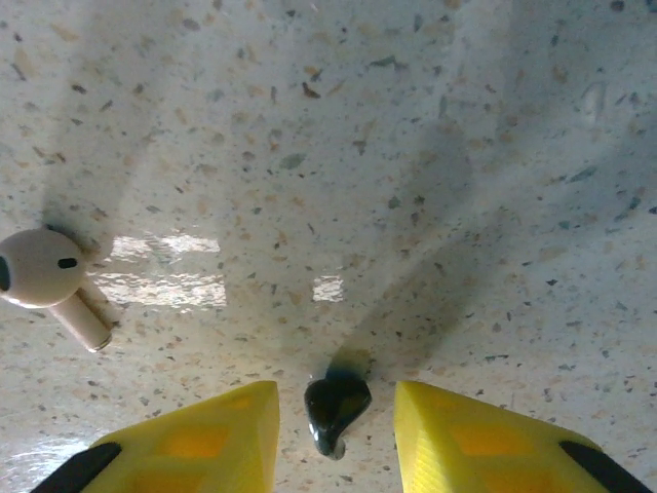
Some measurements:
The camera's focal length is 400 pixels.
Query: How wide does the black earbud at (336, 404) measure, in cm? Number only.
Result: 1.3
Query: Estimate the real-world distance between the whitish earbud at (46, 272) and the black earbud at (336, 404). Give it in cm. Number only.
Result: 6.7
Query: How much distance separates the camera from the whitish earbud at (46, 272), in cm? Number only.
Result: 7.8
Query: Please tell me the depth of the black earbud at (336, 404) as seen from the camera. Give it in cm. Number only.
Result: 9.5
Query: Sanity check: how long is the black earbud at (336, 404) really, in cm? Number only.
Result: 2.0
